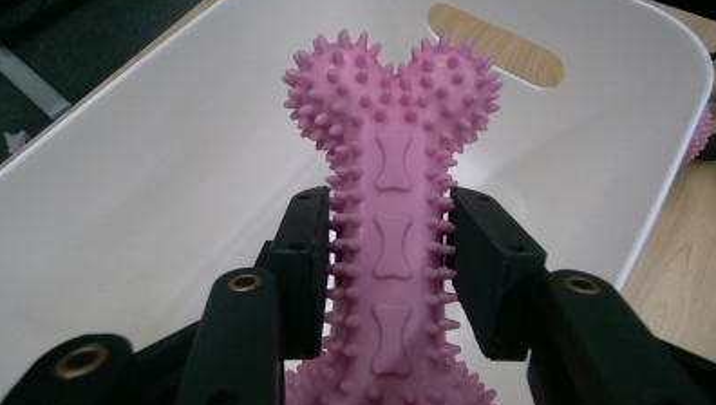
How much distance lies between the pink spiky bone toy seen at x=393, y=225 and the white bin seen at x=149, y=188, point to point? Roughly 15.6cm.
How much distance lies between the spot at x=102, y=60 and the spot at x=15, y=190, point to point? Roughly 144.2cm.
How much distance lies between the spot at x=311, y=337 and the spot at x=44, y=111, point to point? Roughly 146.6cm.
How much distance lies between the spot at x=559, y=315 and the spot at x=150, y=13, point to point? Roughly 168.3cm.
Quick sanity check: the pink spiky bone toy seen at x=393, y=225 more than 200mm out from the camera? No.
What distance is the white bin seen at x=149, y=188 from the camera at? Roughly 19.2cm from the viewpoint.
